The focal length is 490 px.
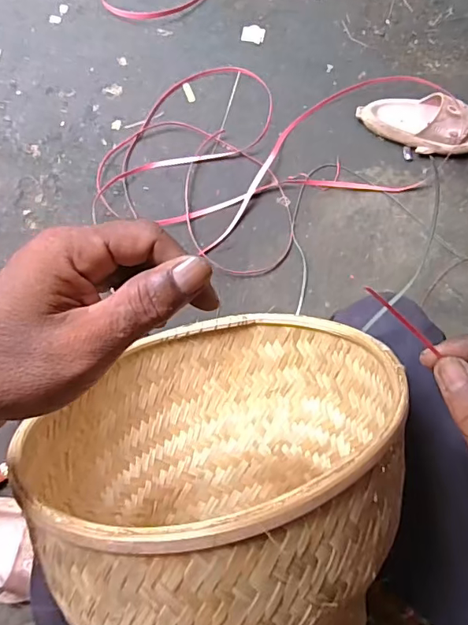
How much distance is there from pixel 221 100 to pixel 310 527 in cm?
95.9

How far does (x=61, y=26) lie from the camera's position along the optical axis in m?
1.090

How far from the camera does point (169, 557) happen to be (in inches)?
9.89

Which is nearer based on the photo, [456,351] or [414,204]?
[456,351]

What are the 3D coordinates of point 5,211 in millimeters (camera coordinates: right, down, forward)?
(-468, -216, 1029)

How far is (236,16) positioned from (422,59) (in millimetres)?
453

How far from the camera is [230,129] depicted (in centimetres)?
100.5

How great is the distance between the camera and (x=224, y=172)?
988 millimetres

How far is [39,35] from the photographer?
108.6cm

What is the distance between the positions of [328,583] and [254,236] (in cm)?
75.1

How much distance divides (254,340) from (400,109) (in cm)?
72.7

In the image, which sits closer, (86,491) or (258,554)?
(258,554)

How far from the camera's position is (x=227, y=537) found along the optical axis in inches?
9.58

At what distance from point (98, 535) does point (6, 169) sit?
3.240ft

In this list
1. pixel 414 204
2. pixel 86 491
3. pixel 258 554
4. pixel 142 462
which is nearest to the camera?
pixel 258 554

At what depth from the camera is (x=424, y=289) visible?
0.914m

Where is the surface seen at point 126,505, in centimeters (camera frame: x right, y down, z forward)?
(-8.6, 15.4, 44.8)

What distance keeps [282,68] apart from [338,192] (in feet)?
1.071

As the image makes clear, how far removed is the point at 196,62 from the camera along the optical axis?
1.045 metres

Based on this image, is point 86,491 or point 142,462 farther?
point 142,462

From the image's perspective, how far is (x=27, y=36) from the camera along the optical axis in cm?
108.7

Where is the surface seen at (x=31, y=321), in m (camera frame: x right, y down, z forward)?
(-0.087, 0.002, 0.225)

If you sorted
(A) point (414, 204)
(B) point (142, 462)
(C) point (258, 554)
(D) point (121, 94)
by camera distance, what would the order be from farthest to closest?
(D) point (121, 94)
(A) point (414, 204)
(B) point (142, 462)
(C) point (258, 554)
